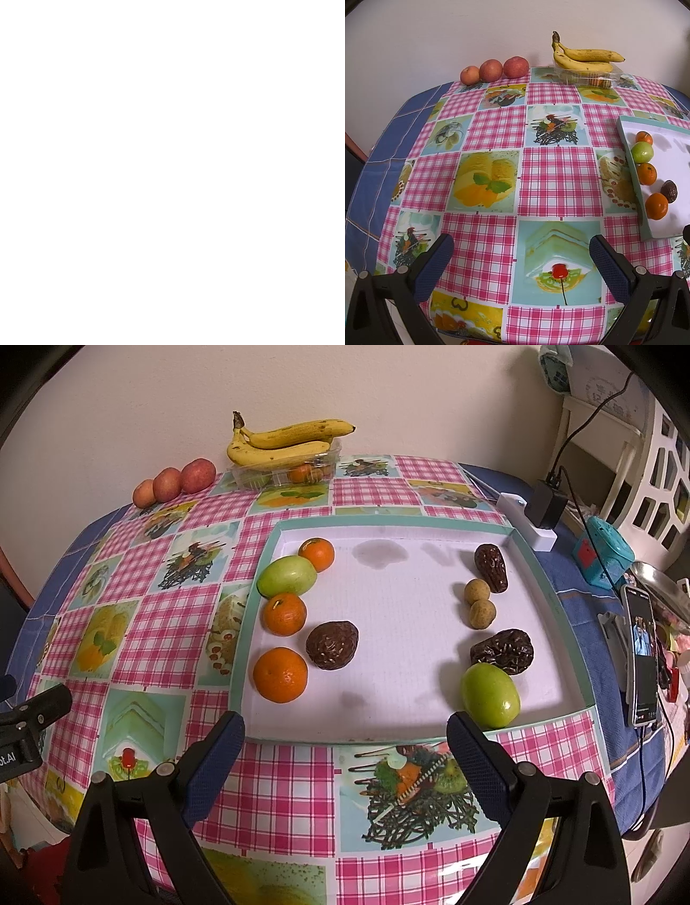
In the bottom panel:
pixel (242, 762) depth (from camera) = 17 cm
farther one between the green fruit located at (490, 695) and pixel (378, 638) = pixel (378, 638)
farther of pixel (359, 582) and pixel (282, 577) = pixel (359, 582)
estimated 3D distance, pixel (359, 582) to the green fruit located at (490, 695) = 16 cm
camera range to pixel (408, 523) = 28 cm
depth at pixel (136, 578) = 29 cm
